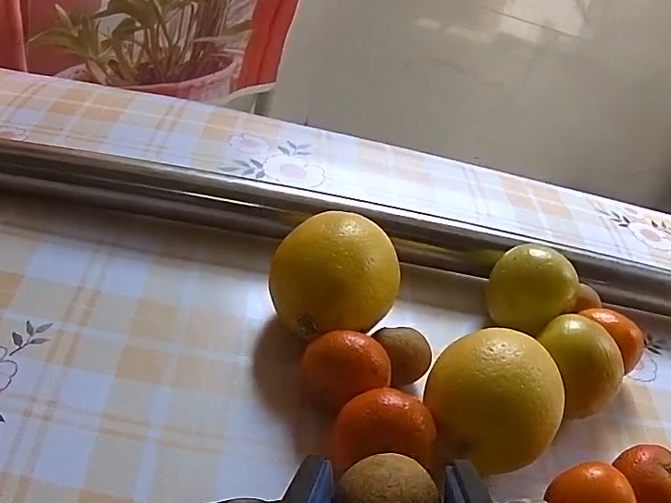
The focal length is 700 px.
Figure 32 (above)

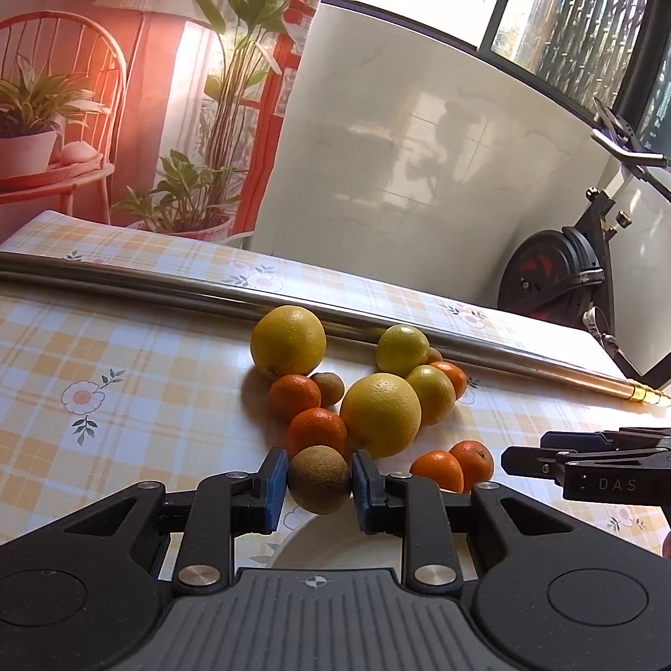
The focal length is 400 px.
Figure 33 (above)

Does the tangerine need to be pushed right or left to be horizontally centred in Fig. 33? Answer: left
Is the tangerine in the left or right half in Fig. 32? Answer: right
